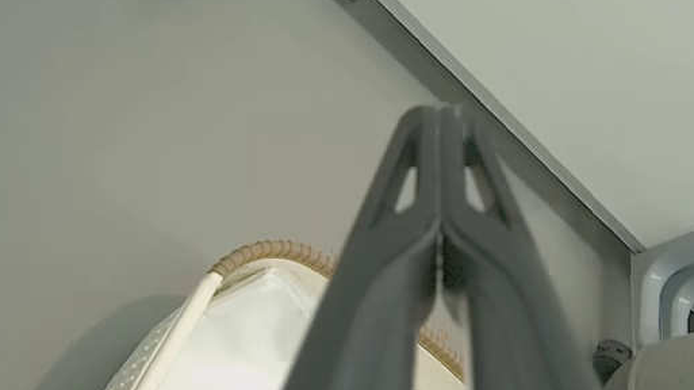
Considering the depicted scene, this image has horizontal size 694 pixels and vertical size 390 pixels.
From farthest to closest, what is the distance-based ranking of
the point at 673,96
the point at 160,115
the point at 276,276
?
the point at 673,96 → the point at 160,115 → the point at 276,276

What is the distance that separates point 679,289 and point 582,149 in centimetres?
29.0

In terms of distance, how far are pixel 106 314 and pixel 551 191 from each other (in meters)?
0.689

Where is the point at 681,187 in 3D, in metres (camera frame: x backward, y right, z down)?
(-0.874, 0.463, -0.010)

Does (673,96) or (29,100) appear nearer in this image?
(29,100)

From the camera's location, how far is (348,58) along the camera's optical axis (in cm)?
84.9

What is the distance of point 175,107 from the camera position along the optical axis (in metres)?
0.660

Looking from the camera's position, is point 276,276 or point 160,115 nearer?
point 276,276

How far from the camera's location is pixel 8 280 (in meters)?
0.511

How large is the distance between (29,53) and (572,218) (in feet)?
2.544

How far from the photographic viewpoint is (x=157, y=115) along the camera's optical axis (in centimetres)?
64.5

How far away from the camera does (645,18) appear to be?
0.726 meters

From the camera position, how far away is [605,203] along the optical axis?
3.082 feet

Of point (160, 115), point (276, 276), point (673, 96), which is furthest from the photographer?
point (673, 96)

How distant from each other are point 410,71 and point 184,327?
1.953 ft

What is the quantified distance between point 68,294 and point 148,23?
287 mm

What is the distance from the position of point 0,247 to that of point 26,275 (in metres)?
0.028

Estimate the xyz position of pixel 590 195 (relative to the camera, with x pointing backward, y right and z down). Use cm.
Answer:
(-93.7, 35.6, 0.1)

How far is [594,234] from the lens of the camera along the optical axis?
103.5 centimetres

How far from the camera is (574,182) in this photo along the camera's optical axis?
0.927 meters

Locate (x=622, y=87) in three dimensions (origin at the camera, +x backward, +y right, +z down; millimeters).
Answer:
(-798, 350, -136)

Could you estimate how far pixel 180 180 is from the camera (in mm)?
632
